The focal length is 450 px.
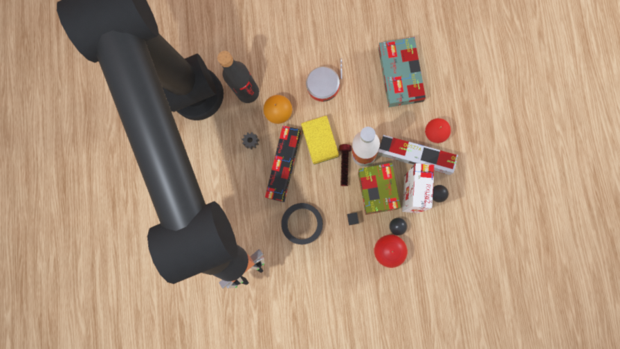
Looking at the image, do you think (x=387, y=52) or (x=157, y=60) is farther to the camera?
(x=387, y=52)

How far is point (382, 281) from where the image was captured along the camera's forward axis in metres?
1.092

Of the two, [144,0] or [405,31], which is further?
[405,31]

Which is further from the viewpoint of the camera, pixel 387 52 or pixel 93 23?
pixel 387 52

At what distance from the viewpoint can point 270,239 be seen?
112.9 centimetres

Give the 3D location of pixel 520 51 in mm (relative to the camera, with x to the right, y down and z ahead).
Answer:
(531, -311, 1142)

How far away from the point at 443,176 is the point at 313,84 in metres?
0.397

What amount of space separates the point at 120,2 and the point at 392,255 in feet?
2.421

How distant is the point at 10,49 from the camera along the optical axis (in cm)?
126.5

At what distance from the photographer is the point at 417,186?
3.060 feet

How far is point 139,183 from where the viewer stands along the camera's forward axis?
1179mm

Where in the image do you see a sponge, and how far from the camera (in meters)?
(320, 140), 1.117 meters

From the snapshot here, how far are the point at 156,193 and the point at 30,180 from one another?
690 mm

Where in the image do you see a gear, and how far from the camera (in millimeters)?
(247, 140), 1150 millimeters

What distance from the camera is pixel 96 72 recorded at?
1233 millimetres

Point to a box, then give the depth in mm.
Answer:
(378, 188), 1040 mm

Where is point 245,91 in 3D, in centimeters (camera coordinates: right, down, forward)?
(-15.8, -20.1, 109.9)

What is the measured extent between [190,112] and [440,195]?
65.5cm

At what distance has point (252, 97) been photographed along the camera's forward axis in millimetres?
1153

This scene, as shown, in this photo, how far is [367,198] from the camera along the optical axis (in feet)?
3.409
